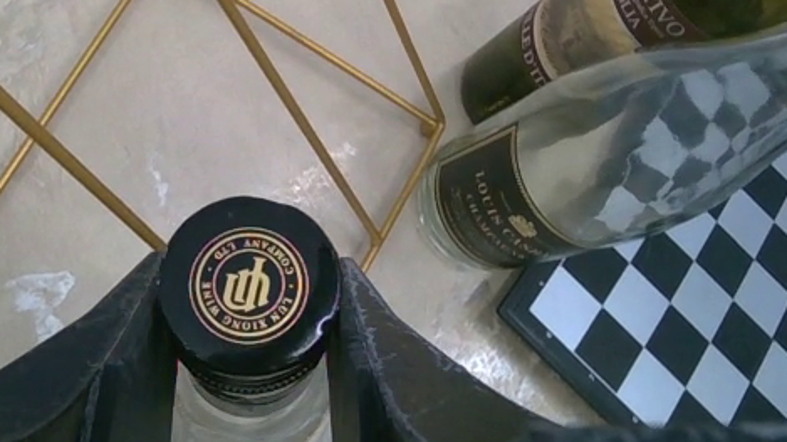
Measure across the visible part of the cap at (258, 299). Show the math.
True size: about 2.7 cm
Endpoints: (160, 299), (336, 299)
Size in the image = 336 - 160 = 176 px
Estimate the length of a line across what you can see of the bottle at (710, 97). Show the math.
True size: about 5.7 cm
Endpoints: (694, 46), (738, 187)
Size in the image = sqrt((738 - 694)^2 + (187 - 46)^2) = 148 px
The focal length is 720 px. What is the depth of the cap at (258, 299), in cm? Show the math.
Depth = focal length * true size / size in the image = 720 * 2.7 / 176 = 11.0 cm
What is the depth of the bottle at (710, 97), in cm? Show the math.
Depth = focal length * true size / size in the image = 720 * 5.7 / 148 = 27.7 cm
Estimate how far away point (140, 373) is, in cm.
8.6
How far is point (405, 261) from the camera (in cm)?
42.2
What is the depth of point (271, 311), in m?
0.110
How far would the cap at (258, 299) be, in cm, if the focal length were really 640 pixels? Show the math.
Depth = focal length * true size / size in the image = 640 * 2.7 / 176 = 9.8 cm
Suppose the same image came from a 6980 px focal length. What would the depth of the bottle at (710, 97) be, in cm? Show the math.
Depth = focal length * true size / size in the image = 6980 * 5.7 / 148 = 268.8 cm
